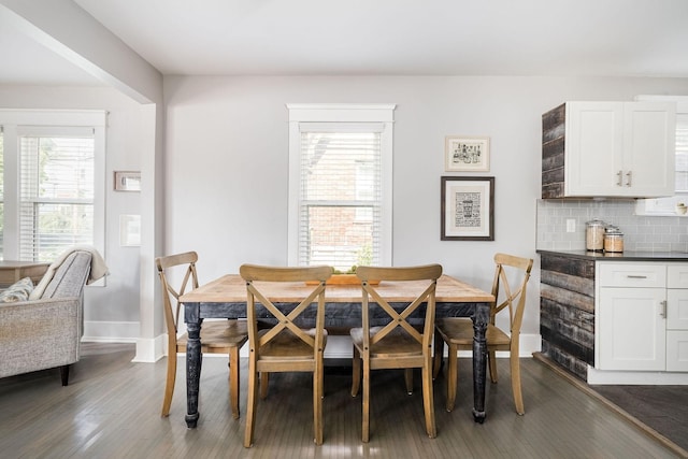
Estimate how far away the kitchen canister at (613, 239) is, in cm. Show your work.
Opposite edges: (613, 225), (613, 253)
Physical size ≈ 24.2 cm
Size in pixels = 253 - 225 = 28 px
Focal length ≈ 360 px
Distance = focal length * physical size / size in pixels = 360 * 24.2 / 28 = 311.1 cm
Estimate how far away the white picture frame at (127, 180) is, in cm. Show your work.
Opposite edges: (113, 181), (141, 181)
Physical size ≈ 28.1 cm
Size in pixels = 141 - 113 = 28 px
Distance = focal length * physical size / size in pixels = 360 * 28.1 / 28 = 361.3 cm
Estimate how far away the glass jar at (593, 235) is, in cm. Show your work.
Opposite edges: (595, 219), (593, 251)
Physical size ≈ 29.4 cm
Size in pixels = sqrt((595 - 593)^2 + (251 - 219)^2) = 32 px
Distance = focal length * physical size / size in pixels = 360 * 29.4 / 32 = 330.8 cm
